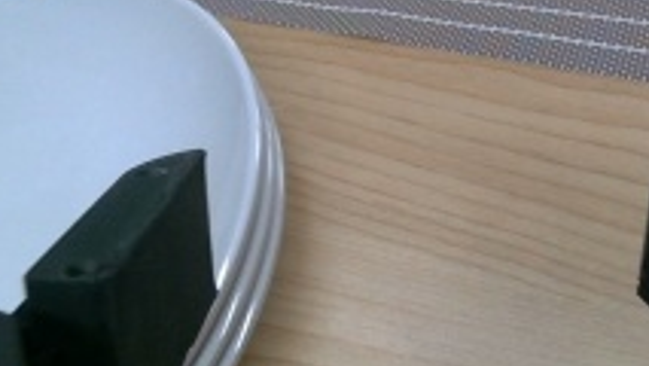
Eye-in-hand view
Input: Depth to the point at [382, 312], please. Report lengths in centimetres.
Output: I'd say 16.6 centimetres.
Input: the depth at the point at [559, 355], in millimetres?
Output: It's roughly 149 millimetres from the lens.
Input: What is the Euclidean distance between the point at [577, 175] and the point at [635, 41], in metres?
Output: Roughly 0.054 metres.
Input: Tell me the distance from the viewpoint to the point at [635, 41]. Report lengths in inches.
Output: Roughly 7.7 inches from the viewpoint.
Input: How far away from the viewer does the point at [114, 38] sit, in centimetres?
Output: That's 23.0 centimetres.
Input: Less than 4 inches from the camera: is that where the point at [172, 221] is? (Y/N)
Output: Y
